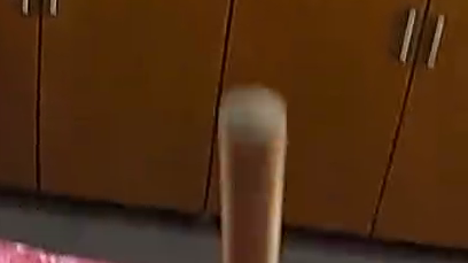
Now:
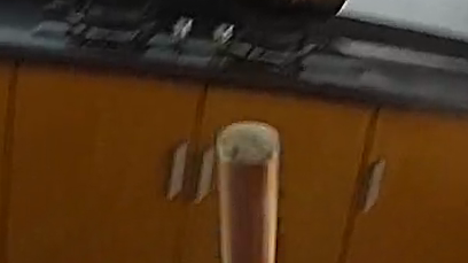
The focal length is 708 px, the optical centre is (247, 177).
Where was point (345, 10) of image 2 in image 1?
out of view
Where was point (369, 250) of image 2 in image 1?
out of view
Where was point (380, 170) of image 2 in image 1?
out of view
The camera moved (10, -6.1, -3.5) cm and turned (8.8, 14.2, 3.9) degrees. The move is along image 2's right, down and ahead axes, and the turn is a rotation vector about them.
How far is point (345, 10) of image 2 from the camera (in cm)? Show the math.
Same point in image 1: out of view, so can't triangulate
Depth: about 200.5 cm
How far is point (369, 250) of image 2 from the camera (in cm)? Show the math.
Same point in image 1: out of view, so can't triangulate
Depth: about 162.0 cm
